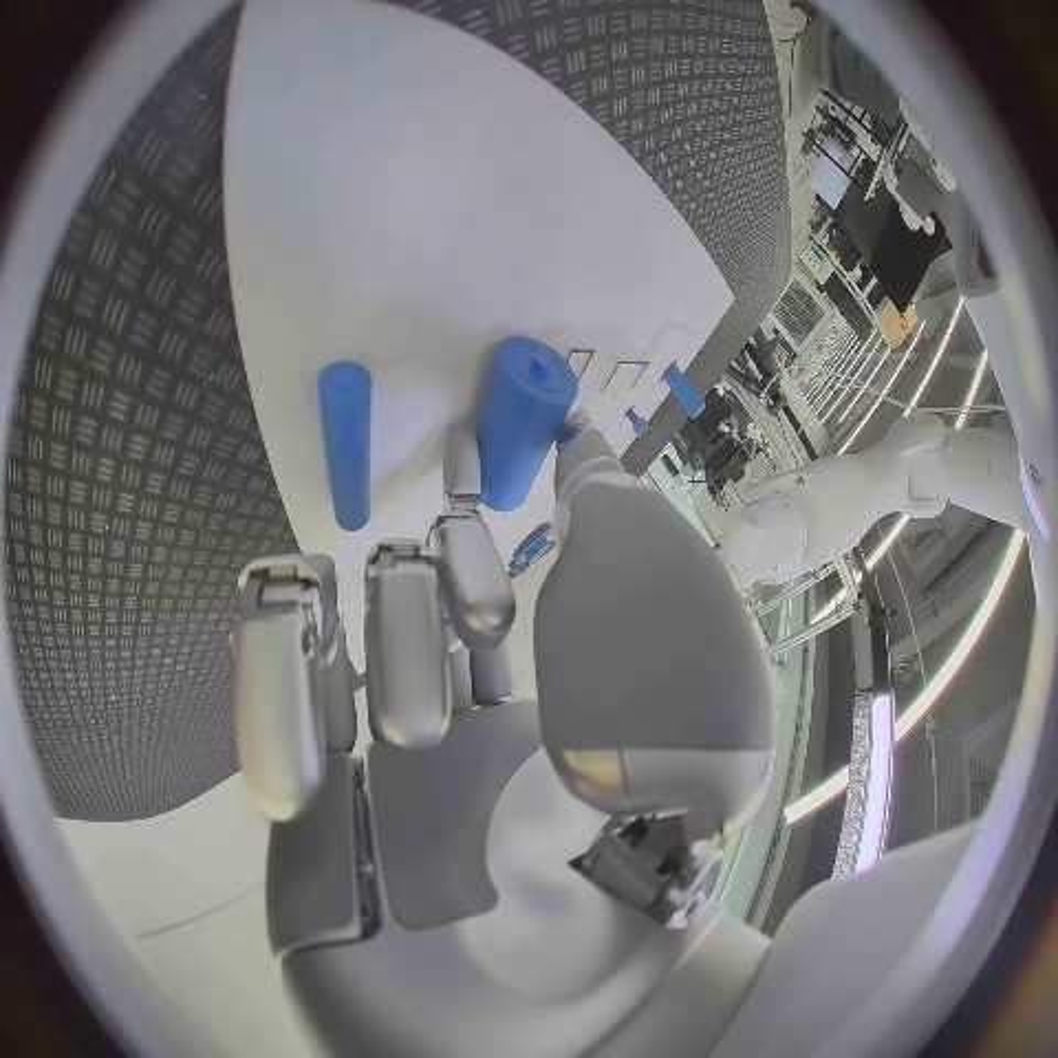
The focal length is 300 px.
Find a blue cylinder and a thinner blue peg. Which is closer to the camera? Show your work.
Blue cylinder: pixel (521, 422), depth: about 10.7 cm
Thinner blue peg: pixel (342, 441), depth: about 7.1 cm
Comparison: 7.1 < 10.7
Closer to the camera: thinner blue peg
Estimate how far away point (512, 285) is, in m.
0.088
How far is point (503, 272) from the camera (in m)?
0.082
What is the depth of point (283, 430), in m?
0.069
